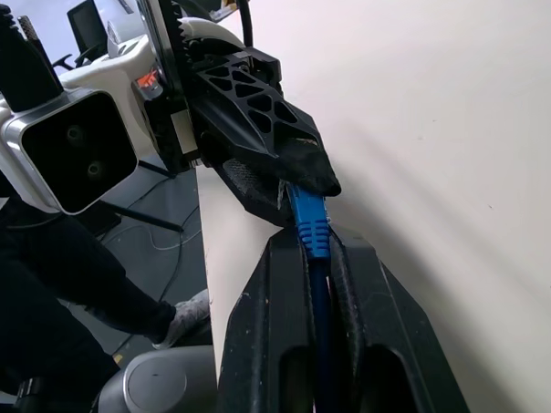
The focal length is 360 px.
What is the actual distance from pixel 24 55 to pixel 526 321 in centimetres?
21.1

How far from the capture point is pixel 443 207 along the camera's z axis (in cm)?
19.0

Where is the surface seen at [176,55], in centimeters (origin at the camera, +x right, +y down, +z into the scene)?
(-3.6, -5.5, 12.9)

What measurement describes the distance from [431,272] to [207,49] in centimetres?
14.8

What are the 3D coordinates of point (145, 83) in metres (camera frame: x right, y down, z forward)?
(-0.052, -0.050, 0.144)

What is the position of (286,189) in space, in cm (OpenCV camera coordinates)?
(0.3, -0.5, 10.6)

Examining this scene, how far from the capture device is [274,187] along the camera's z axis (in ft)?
0.38

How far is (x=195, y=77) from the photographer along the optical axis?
13.5cm

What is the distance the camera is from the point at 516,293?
0.481ft

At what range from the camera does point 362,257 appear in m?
0.07

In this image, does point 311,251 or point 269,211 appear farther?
point 269,211

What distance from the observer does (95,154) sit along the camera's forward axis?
5.51 inches

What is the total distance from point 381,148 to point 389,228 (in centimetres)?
7.0

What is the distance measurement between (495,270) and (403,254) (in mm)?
41

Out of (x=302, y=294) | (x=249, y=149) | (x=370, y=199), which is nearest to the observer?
(x=302, y=294)

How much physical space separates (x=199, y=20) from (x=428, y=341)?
0.17m

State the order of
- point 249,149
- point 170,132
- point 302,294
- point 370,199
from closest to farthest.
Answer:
point 302,294, point 249,149, point 170,132, point 370,199

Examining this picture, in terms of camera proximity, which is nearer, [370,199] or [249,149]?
[249,149]

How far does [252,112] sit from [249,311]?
0.209ft

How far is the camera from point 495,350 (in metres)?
0.14

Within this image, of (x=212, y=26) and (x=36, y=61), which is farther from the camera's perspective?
(x=212, y=26)

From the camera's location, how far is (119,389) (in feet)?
1.18

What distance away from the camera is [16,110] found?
130 mm
